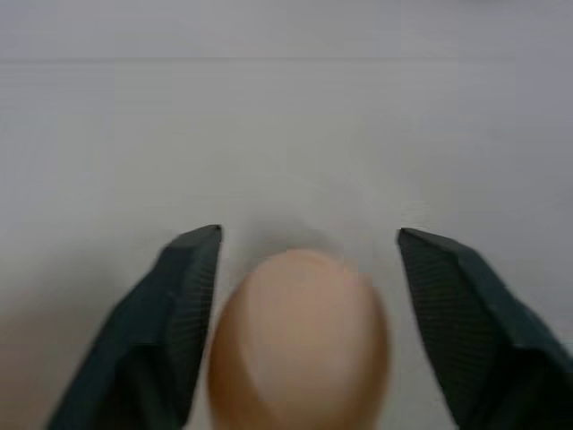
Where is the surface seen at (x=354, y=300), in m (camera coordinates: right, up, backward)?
(0.015, -0.018, -0.076)

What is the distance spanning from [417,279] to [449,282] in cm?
1.5

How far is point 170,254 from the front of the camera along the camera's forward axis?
2.88 inches

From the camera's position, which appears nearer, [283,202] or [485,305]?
[485,305]

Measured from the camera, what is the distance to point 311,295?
0.074m

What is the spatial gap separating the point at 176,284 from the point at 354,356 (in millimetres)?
37

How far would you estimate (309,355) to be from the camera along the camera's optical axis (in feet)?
0.221

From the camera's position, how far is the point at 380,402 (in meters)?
0.073

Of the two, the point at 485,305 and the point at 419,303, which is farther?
the point at 419,303

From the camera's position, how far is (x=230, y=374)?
0.072m

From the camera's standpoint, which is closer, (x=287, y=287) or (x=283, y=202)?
(x=287, y=287)

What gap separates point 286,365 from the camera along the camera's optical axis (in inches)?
2.65

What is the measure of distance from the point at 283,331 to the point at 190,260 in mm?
23

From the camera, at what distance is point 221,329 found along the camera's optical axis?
78 millimetres

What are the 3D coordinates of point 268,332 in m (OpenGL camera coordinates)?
(-0.004, -0.023, -0.071)

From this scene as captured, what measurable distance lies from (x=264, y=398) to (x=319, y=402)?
0.010 meters

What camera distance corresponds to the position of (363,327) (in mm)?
73

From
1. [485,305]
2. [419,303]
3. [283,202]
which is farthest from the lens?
[283,202]

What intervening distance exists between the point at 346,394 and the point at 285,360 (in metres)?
0.013

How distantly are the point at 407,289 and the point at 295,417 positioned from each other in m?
0.046

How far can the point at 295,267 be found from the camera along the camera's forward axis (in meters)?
0.081

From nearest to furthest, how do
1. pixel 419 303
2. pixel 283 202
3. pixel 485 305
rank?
1. pixel 485 305
2. pixel 419 303
3. pixel 283 202

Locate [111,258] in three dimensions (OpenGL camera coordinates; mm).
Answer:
(-53, -13, -106)
